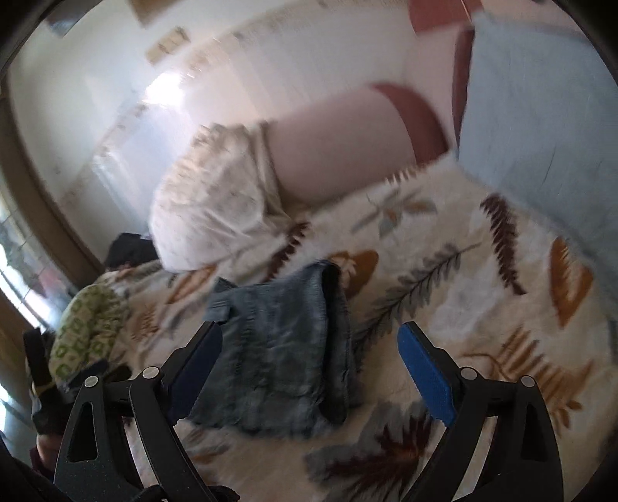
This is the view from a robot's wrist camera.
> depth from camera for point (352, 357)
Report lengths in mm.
228 mm.
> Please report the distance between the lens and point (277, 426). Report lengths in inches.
7.1 in.
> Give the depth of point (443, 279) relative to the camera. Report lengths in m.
0.269 m.
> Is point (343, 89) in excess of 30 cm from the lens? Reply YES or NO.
YES.
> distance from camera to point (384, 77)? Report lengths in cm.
59.8 cm.
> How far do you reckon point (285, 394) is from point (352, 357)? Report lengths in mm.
79 mm.
